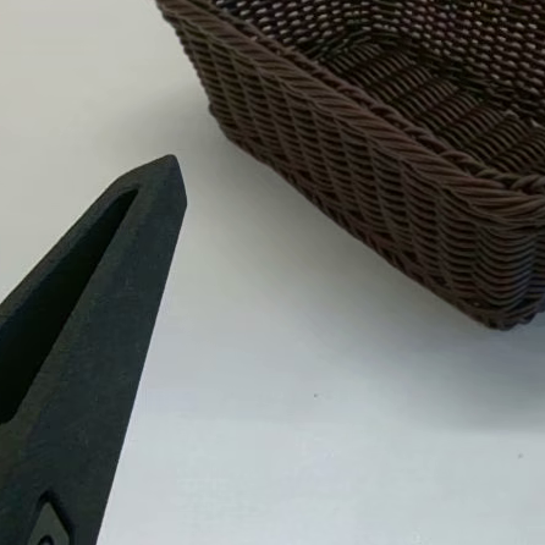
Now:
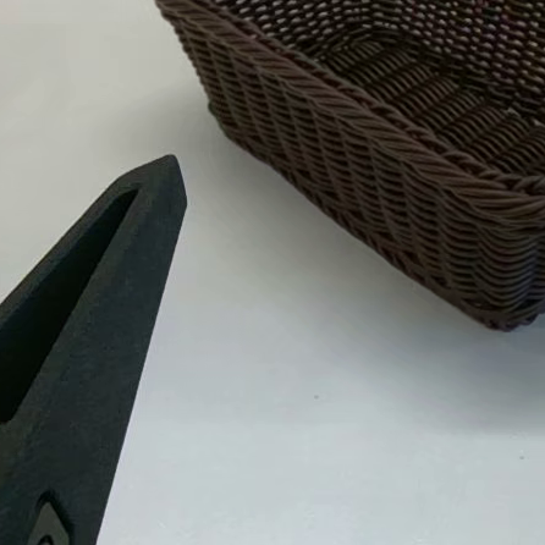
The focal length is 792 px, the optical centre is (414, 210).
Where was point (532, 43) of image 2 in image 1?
[530, 45]
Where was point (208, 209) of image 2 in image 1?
[209, 209]
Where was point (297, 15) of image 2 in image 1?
[297, 17]
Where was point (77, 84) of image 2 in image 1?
[77, 86]
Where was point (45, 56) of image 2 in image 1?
[46, 58]
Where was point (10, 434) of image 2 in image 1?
on the gripper
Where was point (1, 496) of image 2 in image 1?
on the gripper
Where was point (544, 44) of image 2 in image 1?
[542, 46]
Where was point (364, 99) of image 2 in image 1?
[364, 100]
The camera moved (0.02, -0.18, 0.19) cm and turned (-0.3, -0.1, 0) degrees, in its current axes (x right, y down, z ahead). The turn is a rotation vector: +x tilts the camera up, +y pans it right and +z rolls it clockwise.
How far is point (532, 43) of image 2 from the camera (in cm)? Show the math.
Match in image 1: (530, 45)
Lens distortion: small
Without the rotation = (530, 45) rotated by (0.3, 0.1, 0) degrees = (532, 41)
Disparity in y = 41 - 43 = -2 px, too small to triangulate
Estimated depth ≈ 44.8 cm
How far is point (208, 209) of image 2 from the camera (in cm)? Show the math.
Match in image 1: (209, 209)
Lens distortion: small
Without the rotation = (209, 209) rotated by (0.3, 0.1, 0) degrees = (210, 205)
Disparity in y = 205 - 209 = -4 px, too small to triangulate
Estimated depth ≈ 40.3 cm
